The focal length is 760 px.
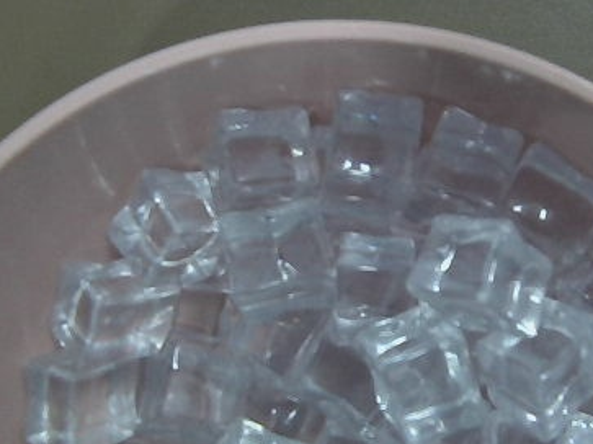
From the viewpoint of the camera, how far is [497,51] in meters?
0.136

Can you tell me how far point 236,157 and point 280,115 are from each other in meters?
0.016

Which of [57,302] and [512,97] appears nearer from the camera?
[512,97]

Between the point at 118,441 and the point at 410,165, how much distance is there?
10.5 centimetres

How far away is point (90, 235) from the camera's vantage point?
7.33 inches

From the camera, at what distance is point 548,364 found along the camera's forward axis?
6.59 inches

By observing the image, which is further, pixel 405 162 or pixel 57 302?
pixel 57 302

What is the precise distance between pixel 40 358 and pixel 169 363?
0.031 metres

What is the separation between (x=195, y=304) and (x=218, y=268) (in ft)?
0.039

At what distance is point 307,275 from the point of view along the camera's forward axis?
185 millimetres

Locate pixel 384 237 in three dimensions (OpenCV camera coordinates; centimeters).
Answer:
(2.1, 0.4, 18.0)

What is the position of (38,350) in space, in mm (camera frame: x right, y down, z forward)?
(-63, 32, 194)

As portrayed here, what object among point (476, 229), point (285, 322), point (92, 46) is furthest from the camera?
point (92, 46)

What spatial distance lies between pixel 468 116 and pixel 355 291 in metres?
0.050

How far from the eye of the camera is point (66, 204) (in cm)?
17.0

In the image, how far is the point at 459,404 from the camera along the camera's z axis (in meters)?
0.173

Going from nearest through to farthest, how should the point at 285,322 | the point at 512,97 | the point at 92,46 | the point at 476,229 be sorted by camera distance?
the point at 512,97 < the point at 476,229 < the point at 285,322 < the point at 92,46

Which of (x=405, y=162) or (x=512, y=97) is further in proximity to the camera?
(x=405, y=162)

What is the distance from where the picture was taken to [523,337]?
0.168 m

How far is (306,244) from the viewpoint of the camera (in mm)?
184

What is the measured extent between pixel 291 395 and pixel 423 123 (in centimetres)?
7.7

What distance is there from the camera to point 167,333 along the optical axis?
195mm

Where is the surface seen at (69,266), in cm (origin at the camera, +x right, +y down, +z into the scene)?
(-5.4, 1.1, 18.8)
